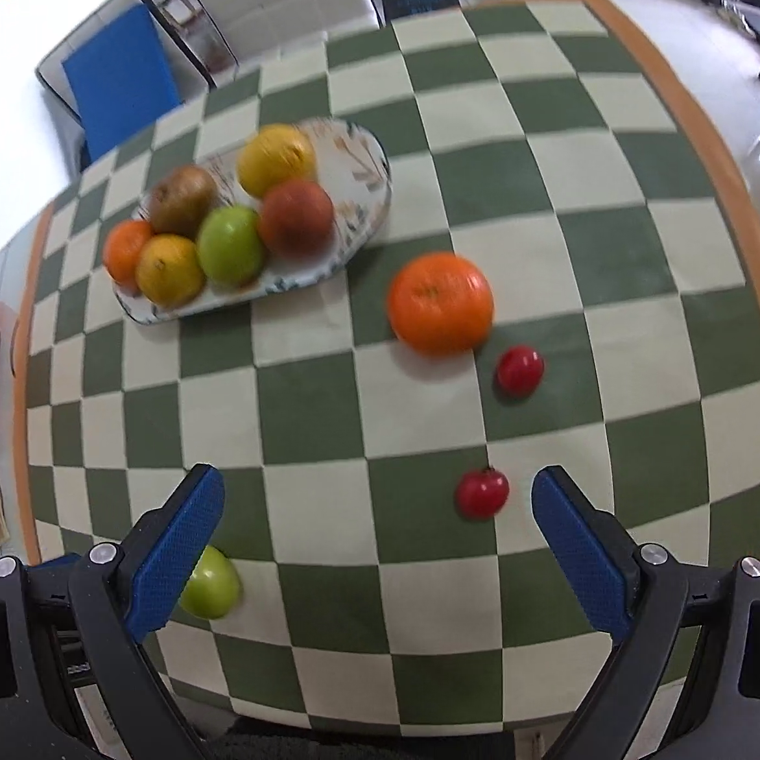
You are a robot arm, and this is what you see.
Rotate the picture 90 degrees anticlockwise: which edge, top or bottom, is the small red tomato at column 521, row 366 now closer to? Return JSON. Answer: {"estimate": "top"}
If a gripper can open just wide enough to grasp the orange at column 438, row 299, can it open wide enough to grasp the small red tomato at column 521, row 366? Return JSON. Answer: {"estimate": "yes"}
If a flashlight at the orange at column 438, row 299 were aimed straight at the large yellow citrus fruit at column 280, row 152, which way across the photo would its beam point, left or right? Return JSON. Answer: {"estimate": "left"}
For the sentence 'the orange at column 438, row 299 is ___ than the small red tomato at column 521, row 366', which word would give a wrong statement, smaller or bigger? Return JSON. Answer: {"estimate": "smaller"}
Suppose someone mistakenly exchanged the positions of the large yellow citrus fruit at column 280, row 152 and the small red tomato at column 521, row 366. Would the large yellow citrus fruit at column 280, row 152 end up on the right or left of the small red tomato at column 521, row 366 from this camera's view? Return JSON. Answer: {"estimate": "right"}
